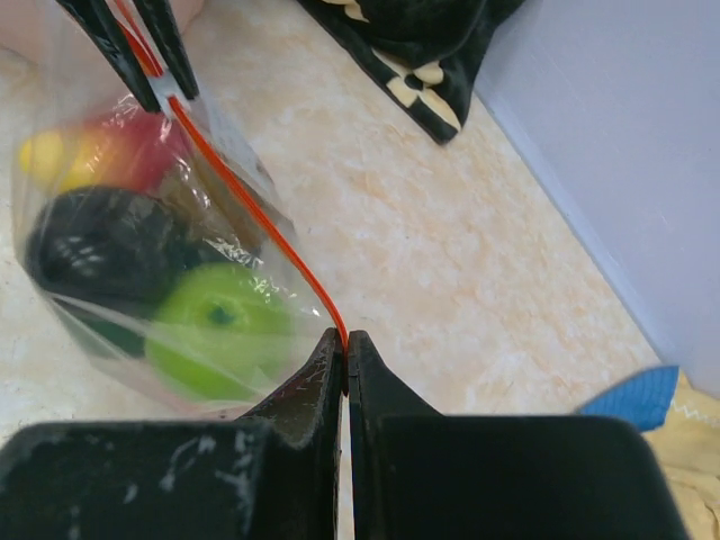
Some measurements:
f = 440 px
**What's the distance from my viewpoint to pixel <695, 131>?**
Around 48.2 cm.

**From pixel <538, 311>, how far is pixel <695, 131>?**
Around 26.1 cm.

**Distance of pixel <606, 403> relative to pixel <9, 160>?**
Around 62.8 cm.

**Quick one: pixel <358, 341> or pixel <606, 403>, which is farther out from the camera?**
Pixel <606, 403>.

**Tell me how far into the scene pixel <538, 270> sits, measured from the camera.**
Around 54.3 cm.

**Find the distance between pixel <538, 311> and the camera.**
Around 51.9 cm.

